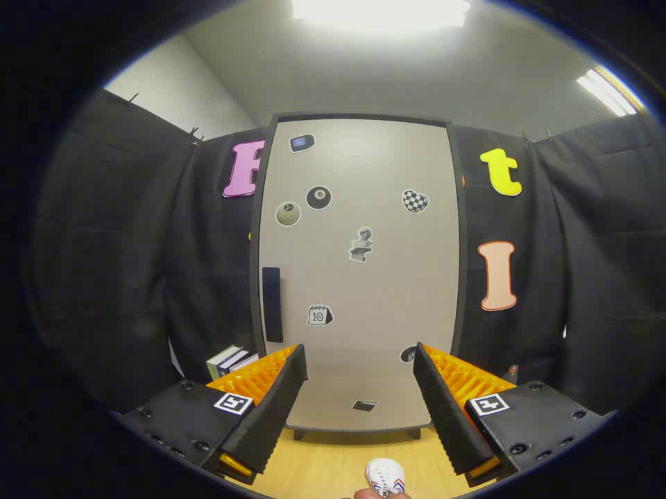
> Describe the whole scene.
A two-fingered gripper with orange pads and black-and-white markers points at a pale panel with a dark frame, decorated with several stickers. Dark curtains with large colourful letters hang on both sides, and a bright light shines on the ceiling above. A white shoe is visible on the light wood-look floor below.
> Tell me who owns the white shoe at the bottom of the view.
The photo doesn't show who owns the shoe, so I can't tell.
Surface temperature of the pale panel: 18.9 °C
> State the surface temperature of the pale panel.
18.9 °C
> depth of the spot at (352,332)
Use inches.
14.7 in.
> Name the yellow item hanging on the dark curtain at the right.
A letter t
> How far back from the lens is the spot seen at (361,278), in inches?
14.9 in.
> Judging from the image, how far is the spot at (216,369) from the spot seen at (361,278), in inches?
26.2 in.
